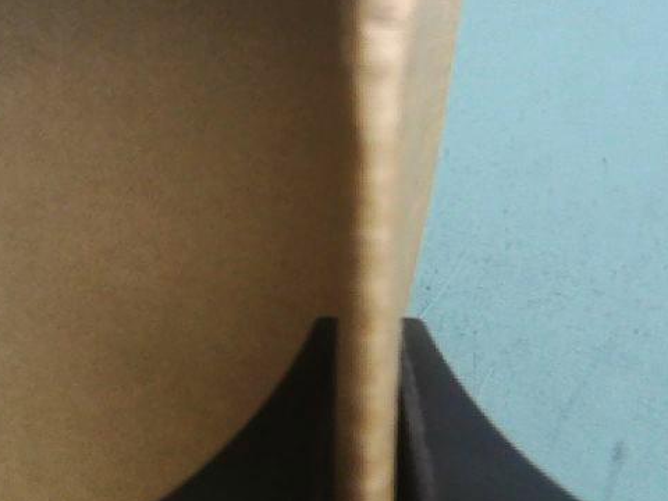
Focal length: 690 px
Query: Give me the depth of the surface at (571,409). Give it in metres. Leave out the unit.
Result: 0.340
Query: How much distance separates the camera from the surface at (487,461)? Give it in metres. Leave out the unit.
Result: 0.079
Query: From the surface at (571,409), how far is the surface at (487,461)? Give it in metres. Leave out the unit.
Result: 0.284
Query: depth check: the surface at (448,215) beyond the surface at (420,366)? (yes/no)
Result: yes
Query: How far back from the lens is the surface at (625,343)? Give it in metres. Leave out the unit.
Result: 0.345
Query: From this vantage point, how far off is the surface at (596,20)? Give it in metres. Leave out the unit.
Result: 0.359
